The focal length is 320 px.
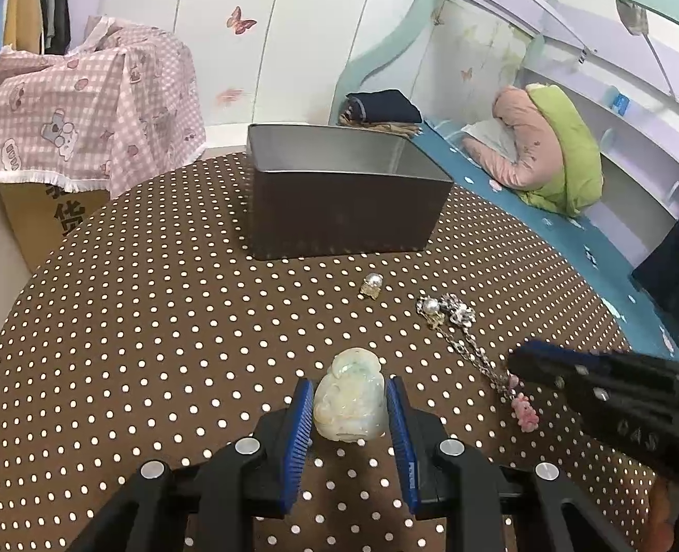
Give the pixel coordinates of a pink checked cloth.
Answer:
(87,110)

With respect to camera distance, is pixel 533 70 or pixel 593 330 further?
pixel 533 70

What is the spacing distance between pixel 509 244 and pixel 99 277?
0.38 m

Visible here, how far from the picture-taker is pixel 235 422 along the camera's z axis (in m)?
0.14

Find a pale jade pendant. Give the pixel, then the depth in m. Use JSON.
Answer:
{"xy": [350, 403], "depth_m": 0.117}

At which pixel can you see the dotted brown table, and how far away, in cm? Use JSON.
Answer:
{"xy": [144, 322], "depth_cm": 16.6}

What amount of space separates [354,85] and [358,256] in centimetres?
145.8

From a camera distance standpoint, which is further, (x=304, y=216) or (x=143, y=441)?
(x=304, y=216)

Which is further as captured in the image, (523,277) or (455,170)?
(455,170)

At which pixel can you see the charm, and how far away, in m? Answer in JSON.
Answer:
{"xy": [525, 411], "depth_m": 0.162}

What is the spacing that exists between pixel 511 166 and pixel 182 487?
5.041 feet

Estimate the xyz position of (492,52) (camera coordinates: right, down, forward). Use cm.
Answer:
(88.4, -137.0, 140.9)

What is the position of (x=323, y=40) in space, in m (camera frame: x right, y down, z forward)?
(-0.084, -1.089, 1.179)

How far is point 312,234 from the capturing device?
220mm

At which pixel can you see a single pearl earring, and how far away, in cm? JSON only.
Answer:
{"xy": [372, 286], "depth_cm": 21.3}

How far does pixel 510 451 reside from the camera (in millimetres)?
146

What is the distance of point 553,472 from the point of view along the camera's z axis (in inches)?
2.19

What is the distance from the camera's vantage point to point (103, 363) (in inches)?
5.52

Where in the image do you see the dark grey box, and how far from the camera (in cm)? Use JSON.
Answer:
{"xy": [346, 208], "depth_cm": 21.2}

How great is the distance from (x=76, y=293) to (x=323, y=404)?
0.19 meters

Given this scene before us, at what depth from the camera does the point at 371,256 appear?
24.8 centimetres

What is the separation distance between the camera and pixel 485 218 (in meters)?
0.34

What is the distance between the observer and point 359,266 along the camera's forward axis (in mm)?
236
